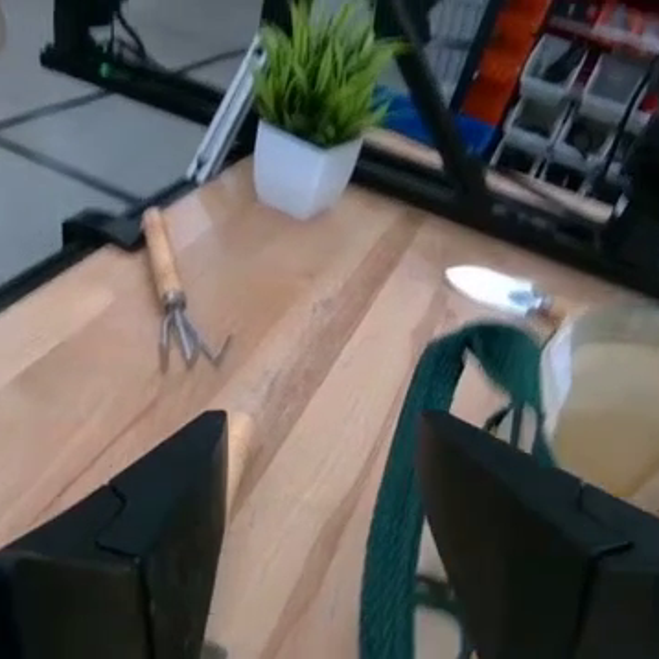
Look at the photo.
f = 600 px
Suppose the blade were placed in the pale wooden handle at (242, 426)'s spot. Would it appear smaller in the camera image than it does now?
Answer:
no
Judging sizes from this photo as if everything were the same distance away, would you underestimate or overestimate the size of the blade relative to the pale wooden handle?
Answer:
underestimate
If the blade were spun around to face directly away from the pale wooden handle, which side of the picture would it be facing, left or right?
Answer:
right
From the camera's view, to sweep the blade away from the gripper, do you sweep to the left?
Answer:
no
